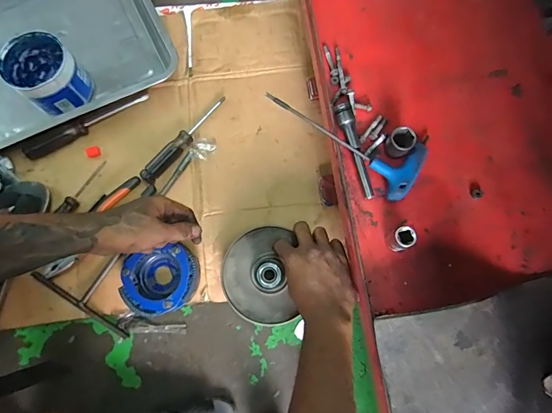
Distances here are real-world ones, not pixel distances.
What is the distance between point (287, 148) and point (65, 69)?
357mm

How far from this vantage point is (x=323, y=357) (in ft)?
1.27

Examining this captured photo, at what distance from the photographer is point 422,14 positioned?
1.628 ft

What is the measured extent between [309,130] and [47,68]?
0.45 metres

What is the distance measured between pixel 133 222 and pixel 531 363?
474mm

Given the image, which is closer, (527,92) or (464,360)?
(464,360)

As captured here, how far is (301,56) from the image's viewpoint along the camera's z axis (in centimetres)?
63.1

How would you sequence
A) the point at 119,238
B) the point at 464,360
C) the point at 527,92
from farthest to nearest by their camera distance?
the point at 527,92 > the point at 119,238 > the point at 464,360

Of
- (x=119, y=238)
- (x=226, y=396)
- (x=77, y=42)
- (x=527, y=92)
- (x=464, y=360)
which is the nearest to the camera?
(x=464, y=360)

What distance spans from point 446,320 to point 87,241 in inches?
15.21

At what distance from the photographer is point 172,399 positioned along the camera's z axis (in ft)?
1.73

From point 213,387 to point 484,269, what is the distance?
1.322 feet

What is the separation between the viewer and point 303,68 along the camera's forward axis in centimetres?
62.8

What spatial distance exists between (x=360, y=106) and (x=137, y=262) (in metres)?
0.39

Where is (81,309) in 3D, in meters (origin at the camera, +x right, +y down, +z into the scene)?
(-0.298, 0.158, 0.555)

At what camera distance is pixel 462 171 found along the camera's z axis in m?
0.45

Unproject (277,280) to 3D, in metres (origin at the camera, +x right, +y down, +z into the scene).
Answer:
(0.002, 0.100, 0.490)

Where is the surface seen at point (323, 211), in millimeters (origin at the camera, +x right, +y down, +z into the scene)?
(75, 7, 576)

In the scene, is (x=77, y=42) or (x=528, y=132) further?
(x=77, y=42)

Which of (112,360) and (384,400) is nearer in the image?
(384,400)

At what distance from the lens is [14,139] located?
0.56m

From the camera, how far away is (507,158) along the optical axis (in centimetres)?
44.9

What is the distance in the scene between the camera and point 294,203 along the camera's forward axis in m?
0.58
